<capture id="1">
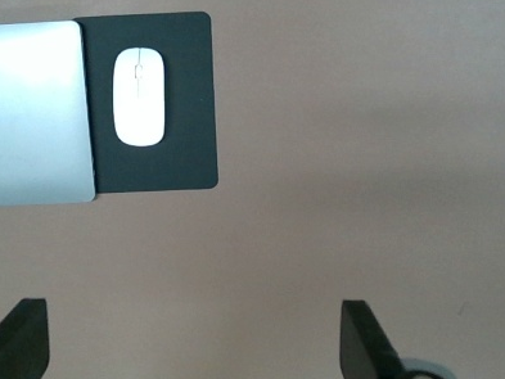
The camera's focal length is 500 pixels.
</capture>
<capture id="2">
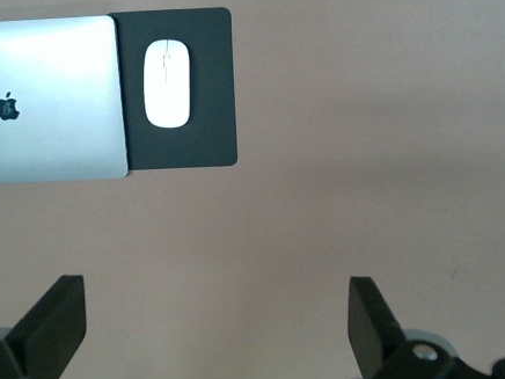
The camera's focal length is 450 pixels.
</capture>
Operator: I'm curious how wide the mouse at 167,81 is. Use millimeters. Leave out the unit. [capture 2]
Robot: 58
